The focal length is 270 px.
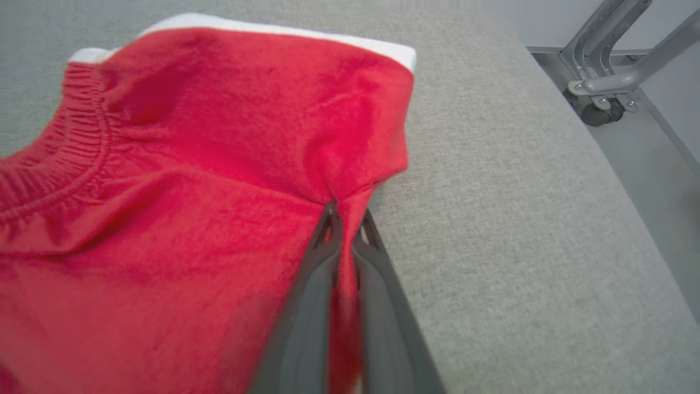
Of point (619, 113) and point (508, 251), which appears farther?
point (619, 113)

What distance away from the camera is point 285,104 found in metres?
0.115

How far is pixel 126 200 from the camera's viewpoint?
0.112 m

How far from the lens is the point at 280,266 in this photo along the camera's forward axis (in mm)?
114

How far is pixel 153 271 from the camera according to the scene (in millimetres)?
110

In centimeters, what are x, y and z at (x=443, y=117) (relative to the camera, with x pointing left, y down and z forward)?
(-5.9, -4.7, 16.6)

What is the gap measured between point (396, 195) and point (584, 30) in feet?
2.784

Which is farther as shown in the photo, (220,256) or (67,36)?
(67,36)

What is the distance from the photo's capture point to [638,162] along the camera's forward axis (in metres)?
0.629

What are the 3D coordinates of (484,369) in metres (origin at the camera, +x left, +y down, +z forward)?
(-0.058, 0.076, 0.112)

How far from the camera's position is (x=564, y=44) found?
0.671 metres

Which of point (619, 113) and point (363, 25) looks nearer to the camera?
point (363, 25)

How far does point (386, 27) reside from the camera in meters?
0.199

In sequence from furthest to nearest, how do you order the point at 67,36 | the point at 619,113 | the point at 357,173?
the point at 619,113, the point at 67,36, the point at 357,173

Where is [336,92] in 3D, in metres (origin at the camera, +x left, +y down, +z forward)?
(0.006, -0.044, 0.116)

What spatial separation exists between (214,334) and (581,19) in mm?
927

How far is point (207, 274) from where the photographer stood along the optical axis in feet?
0.367

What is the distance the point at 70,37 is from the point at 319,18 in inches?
6.68

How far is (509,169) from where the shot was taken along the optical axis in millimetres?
156

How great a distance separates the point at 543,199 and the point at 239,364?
0.173 m

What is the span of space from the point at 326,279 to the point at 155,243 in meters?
0.088

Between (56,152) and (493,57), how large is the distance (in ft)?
0.886

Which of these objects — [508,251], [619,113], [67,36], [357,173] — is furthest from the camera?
[619,113]
